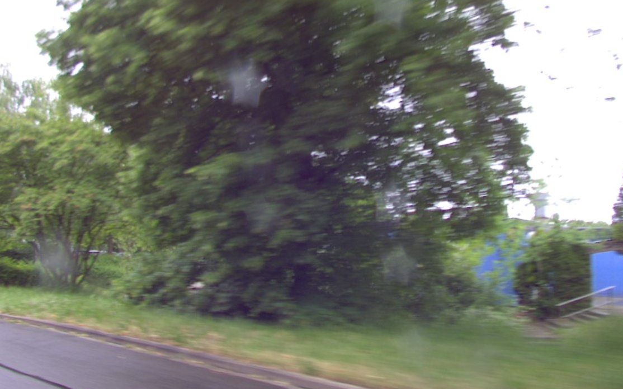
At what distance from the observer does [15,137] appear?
15.9 metres

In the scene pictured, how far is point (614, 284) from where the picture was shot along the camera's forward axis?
28.8m

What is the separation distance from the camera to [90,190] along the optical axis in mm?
15776

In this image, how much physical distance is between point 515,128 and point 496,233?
3.15 meters

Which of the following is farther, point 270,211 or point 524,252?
point 524,252

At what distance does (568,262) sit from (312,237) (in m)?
17.5

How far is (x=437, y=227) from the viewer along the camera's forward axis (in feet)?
42.1

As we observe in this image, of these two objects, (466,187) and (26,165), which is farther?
(26,165)

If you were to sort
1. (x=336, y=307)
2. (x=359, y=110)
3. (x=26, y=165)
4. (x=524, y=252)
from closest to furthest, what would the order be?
(x=359, y=110), (x=336, y=307), (x=26, y=165), (x=524, y=252)

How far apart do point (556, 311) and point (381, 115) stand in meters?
18.0

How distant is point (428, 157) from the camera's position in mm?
15278

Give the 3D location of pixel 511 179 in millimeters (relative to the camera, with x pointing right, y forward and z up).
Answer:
(3977, 11096, 288)

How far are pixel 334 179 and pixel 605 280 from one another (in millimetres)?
23651

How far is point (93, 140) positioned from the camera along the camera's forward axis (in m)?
17.0

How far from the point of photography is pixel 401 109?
860 centimetres

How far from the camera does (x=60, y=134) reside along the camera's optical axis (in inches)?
665

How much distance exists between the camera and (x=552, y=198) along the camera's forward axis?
23.5 meters

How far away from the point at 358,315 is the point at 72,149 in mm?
10591

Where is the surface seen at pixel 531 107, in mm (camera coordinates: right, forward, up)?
(4179, 10724, 1615)

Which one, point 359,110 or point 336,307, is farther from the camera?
point 336,307

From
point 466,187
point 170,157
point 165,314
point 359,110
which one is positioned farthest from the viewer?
point 466,187

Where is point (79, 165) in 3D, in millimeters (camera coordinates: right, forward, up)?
(-7718, 18690, 923)

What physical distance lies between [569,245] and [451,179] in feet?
35.3
